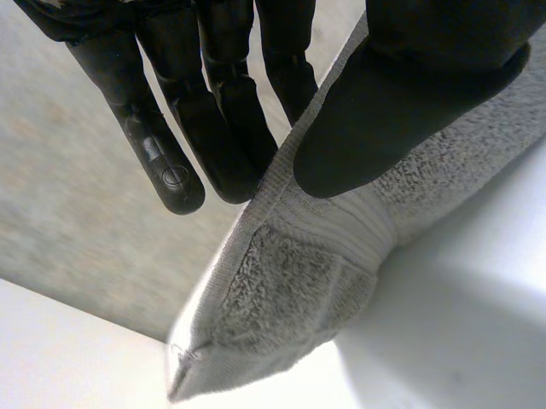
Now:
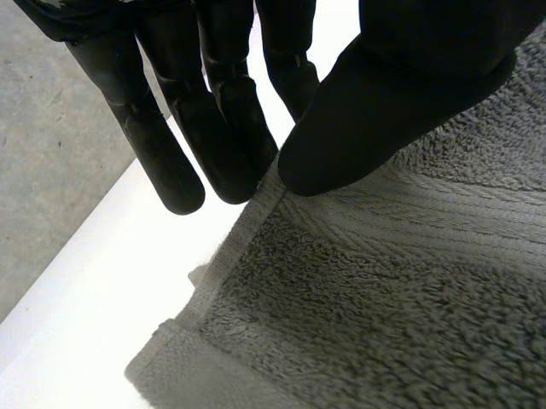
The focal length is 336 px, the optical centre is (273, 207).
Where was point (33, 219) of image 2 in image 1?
[190, 231]
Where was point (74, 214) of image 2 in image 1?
[215, 225]
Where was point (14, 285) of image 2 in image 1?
[183, 276]
